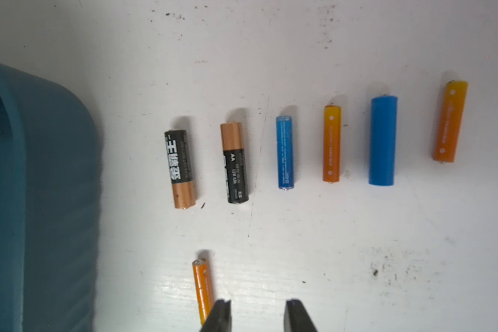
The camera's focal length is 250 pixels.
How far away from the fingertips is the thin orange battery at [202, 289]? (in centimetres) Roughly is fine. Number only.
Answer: 9
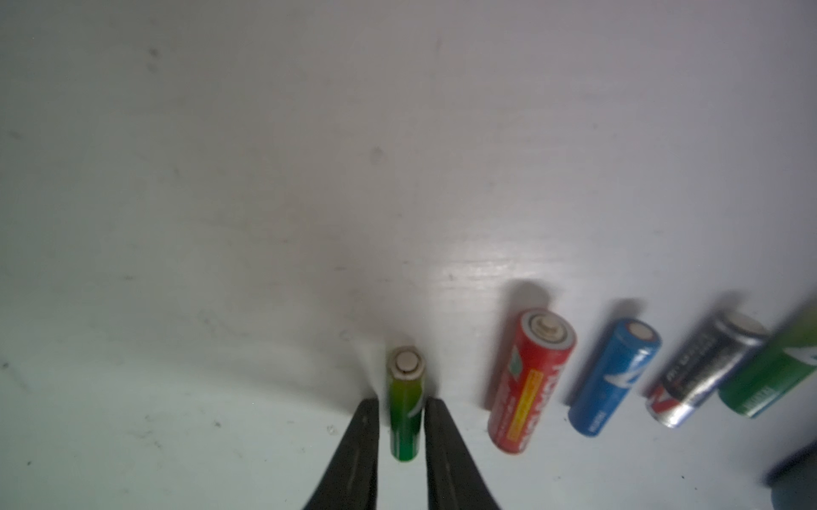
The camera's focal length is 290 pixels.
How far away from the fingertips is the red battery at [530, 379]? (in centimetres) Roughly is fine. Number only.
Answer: 4
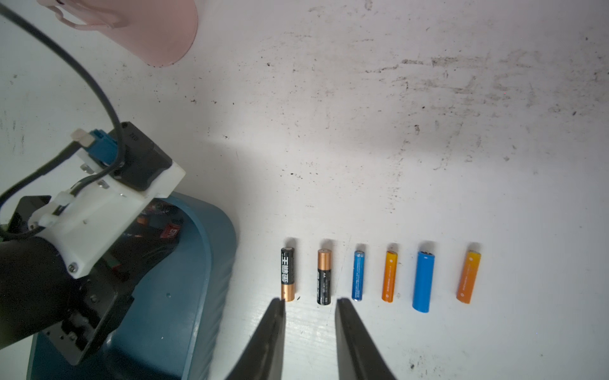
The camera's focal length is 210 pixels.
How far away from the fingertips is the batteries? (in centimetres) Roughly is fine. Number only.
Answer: 12
